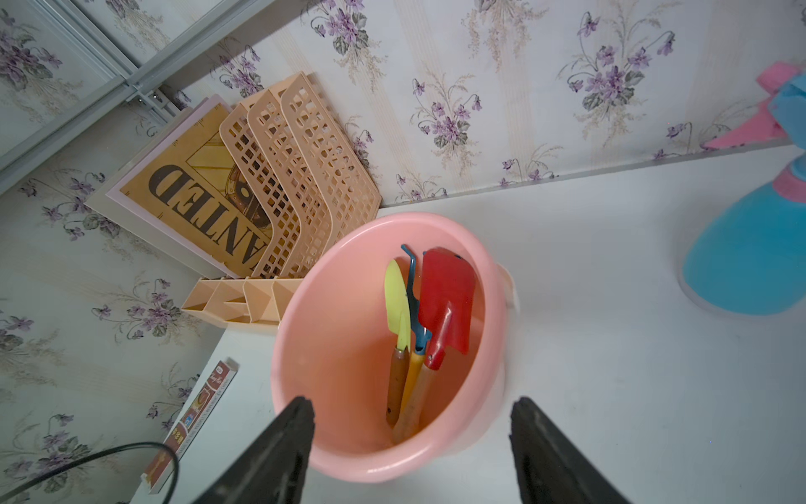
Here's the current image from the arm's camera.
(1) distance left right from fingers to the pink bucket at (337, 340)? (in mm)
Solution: 81 millimeters left
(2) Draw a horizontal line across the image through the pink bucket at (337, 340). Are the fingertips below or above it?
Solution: below
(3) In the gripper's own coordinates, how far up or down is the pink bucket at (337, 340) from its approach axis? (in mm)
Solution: 144 millimeters down
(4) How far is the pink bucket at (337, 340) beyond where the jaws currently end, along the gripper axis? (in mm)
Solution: 185 millimeters
